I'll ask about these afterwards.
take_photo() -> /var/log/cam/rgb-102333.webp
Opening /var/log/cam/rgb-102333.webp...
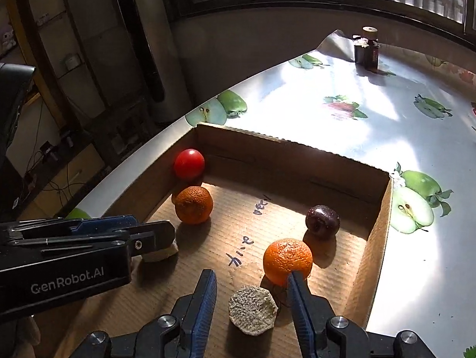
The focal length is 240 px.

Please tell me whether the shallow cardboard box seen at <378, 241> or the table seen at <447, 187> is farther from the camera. Farther: the table
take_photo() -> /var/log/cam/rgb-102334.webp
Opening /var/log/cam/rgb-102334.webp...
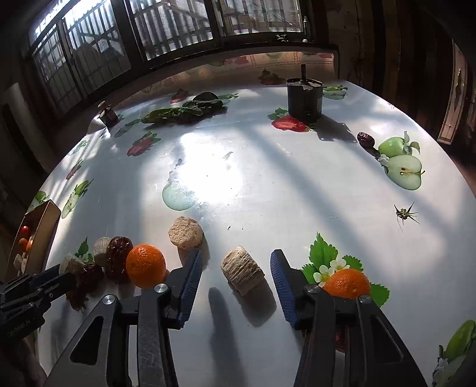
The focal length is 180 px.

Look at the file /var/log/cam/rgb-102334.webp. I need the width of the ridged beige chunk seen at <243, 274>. 0.021 m wide.
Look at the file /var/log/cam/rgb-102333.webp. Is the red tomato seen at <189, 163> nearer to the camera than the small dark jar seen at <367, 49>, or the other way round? The red tomato is the nearer one.
